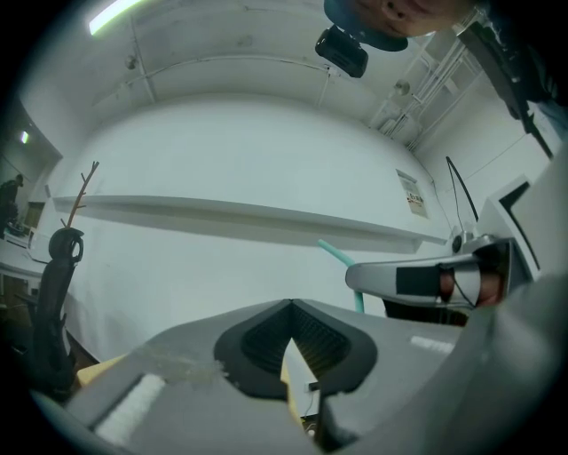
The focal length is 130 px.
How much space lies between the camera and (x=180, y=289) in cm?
59.5

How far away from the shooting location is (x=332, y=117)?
121.9 centimetres

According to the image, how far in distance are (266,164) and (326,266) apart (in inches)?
28.81

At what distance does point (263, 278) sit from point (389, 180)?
4.284ft

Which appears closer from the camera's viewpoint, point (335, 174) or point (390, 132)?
point (335, 174)

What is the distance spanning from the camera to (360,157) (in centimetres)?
101.7

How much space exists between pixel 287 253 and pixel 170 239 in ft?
2.39

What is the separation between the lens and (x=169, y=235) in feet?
2.23

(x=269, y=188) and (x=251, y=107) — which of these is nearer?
(x=269, y=188)

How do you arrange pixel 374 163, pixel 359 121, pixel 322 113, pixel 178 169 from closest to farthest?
pixel 178 169 → pixel 374 163 → pixel 322 113 → pixel 359 121

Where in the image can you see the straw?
(341, 257)

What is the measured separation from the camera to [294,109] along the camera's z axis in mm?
1135

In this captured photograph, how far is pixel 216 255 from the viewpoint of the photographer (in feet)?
2.29

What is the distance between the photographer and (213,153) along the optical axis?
758 mm

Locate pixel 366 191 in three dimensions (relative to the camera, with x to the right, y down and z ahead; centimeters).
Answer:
(59.8, -27.2, 87.5)

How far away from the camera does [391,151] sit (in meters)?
1.25

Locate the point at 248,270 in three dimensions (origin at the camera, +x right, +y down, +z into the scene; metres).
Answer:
(-0.205, 0.231, 0.704)

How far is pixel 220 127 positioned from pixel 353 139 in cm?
123.8
